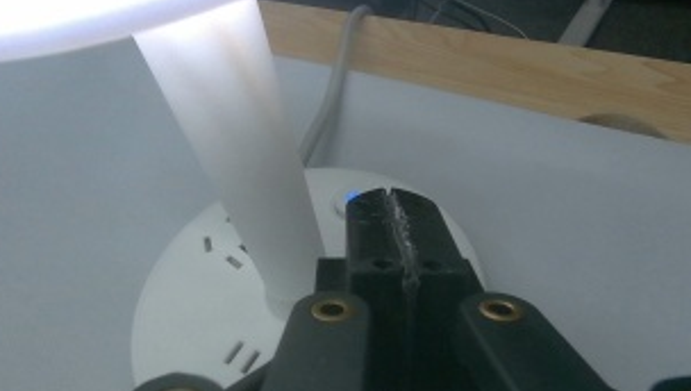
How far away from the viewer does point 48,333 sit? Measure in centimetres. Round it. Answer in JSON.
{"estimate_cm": 19}
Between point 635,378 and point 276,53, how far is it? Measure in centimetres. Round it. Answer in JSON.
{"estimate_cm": 30}
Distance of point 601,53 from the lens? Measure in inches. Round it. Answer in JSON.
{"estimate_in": 12}
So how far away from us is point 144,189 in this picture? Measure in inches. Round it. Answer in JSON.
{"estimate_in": 10}
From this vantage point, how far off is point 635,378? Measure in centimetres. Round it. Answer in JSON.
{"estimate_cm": 16}
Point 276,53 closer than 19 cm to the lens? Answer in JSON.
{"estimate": false}
